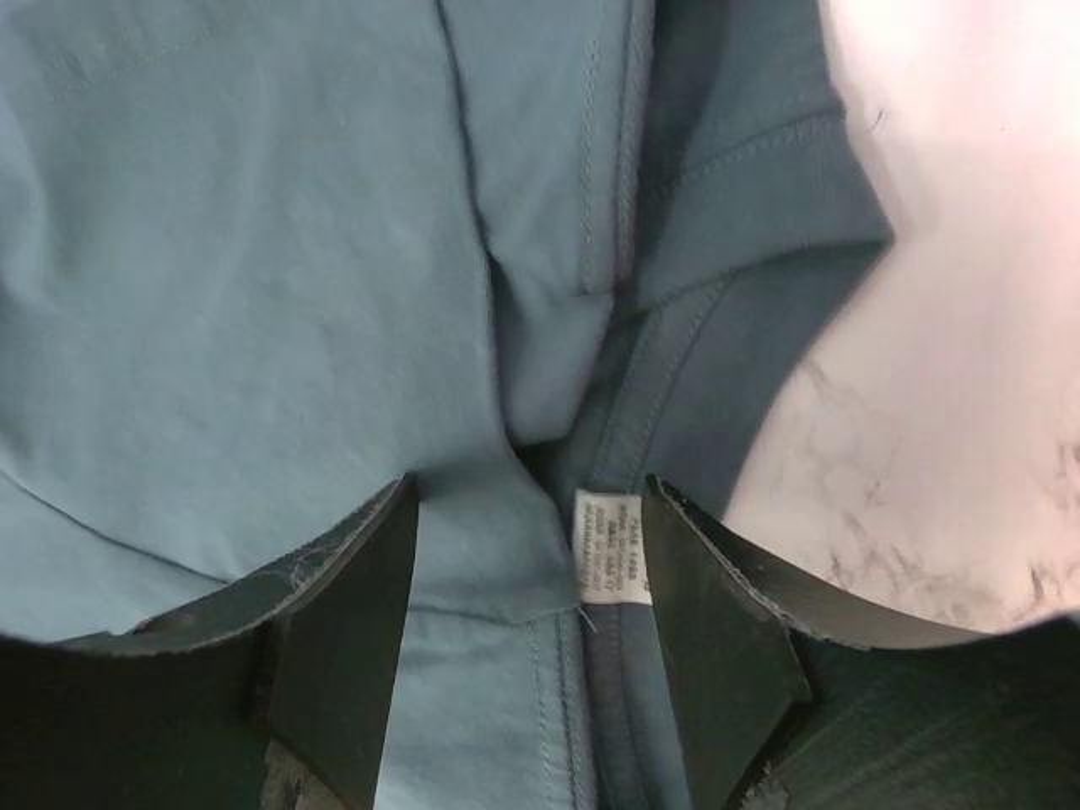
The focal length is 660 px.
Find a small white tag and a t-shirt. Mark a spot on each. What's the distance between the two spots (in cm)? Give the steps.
Small white tag: at (610, 552), depth ≈ 15.4 cm
T-shirt: at (518, 252), depth ≈ 14.6 cm
Gap in the image plane ≈ 7.1 cm
Depth gap = 15.4 − 14.6 = 0.8 cm
Total distance = √(gap in the image plane² + depth gap²) = √(7.1² + 0.8²) = 7.1 cm
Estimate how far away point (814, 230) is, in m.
0.126
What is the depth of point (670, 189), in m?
0.136
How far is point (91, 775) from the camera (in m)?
0.047
